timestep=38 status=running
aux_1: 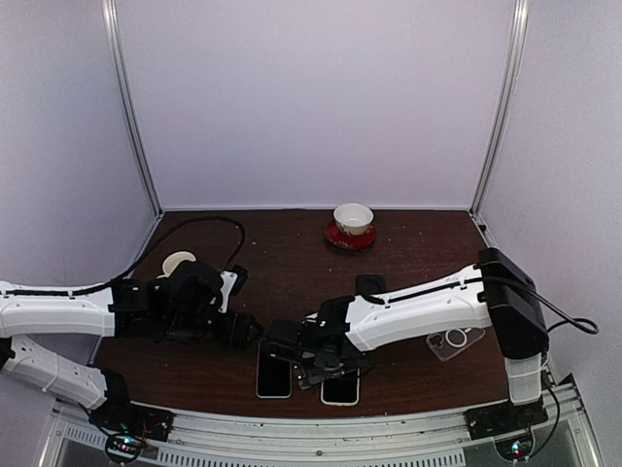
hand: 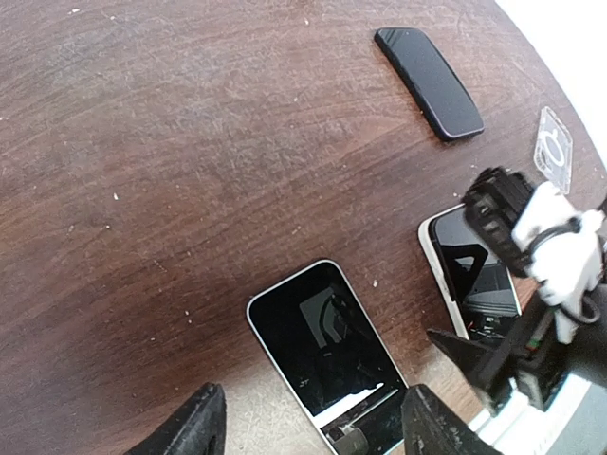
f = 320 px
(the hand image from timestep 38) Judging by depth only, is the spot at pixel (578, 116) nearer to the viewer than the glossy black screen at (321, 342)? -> No.
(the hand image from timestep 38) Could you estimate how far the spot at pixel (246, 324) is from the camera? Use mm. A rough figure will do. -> 197
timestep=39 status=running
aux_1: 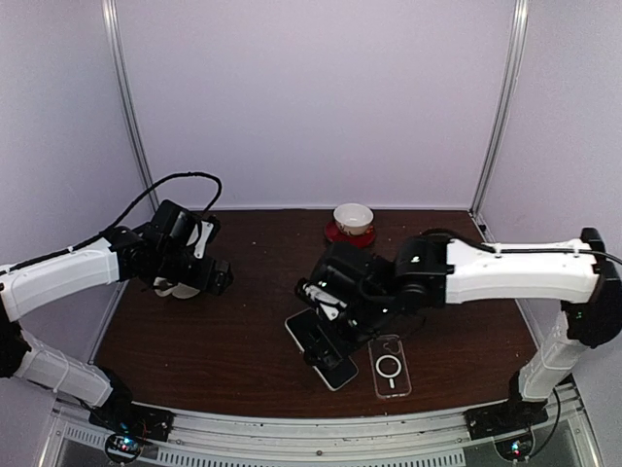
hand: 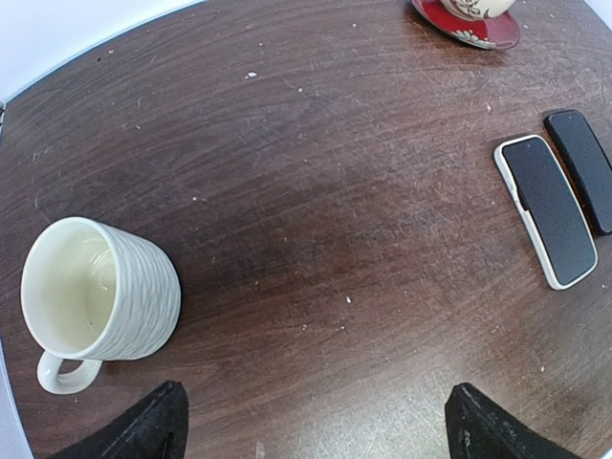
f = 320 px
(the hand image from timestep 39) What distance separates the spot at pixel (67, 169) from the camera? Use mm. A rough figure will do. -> 269
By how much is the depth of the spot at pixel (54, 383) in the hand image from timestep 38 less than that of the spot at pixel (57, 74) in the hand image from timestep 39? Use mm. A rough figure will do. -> 160
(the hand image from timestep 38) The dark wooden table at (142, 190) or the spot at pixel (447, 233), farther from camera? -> spot at pixel (447, 233)
